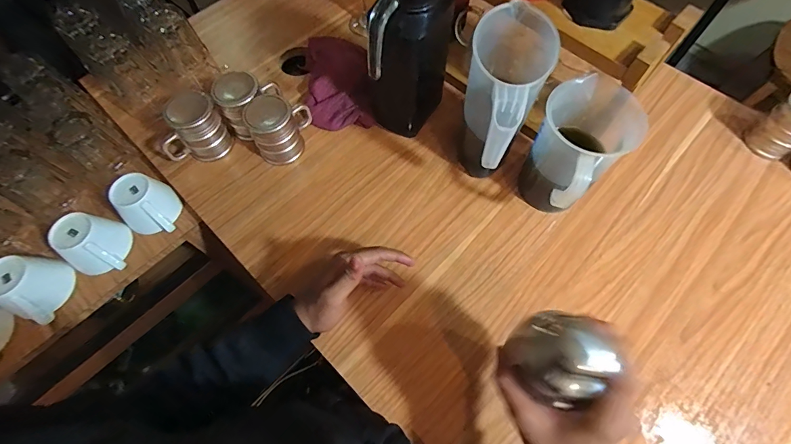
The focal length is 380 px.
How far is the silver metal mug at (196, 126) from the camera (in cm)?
59.1
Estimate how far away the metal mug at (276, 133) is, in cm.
60.3
